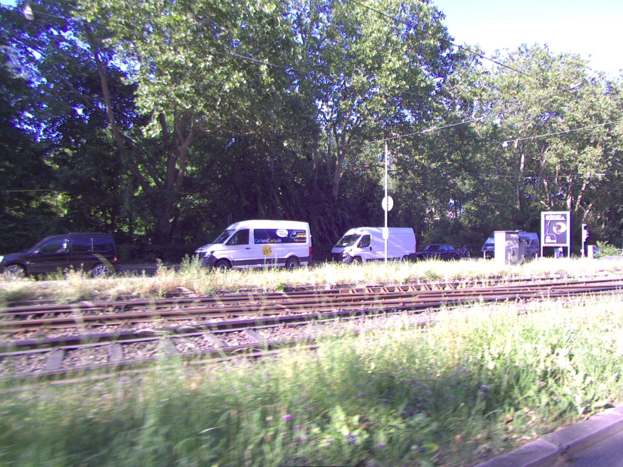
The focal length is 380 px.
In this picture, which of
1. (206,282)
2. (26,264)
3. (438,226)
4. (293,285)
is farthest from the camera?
(438,226)

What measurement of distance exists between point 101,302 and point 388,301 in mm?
6321

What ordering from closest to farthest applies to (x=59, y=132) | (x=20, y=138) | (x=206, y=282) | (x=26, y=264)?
(x=206, y=282), (x=26, y=264), (x=59, y=132), (x=20, y=138)

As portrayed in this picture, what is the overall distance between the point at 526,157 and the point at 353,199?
36.6m

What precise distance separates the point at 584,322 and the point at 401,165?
26979 mm

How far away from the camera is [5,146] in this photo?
758 inches

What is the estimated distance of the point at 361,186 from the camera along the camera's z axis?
3280 cm

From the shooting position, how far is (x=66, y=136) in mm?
20246

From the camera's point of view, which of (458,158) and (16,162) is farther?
(458,158)

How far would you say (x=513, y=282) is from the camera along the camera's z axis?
43.0ft

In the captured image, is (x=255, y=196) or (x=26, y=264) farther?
(x=255, y=196)

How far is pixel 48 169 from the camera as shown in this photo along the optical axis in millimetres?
21315

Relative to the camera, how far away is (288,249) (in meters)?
19.5

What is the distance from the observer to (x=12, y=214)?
19388 mm

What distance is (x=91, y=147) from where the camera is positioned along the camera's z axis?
23.0 m

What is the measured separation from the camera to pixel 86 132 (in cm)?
2012

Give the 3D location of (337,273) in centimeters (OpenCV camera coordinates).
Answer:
(87, 129, 1271)

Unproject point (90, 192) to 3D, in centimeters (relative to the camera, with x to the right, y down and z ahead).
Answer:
(-1072, -190, 1910)

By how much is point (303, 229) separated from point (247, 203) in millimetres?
7456

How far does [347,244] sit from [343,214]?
7.49 meters

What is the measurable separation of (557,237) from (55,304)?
24.4 meters

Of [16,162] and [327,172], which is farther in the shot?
[327,172]

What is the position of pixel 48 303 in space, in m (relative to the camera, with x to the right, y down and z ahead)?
(-5.63, 1.45, 8.43)
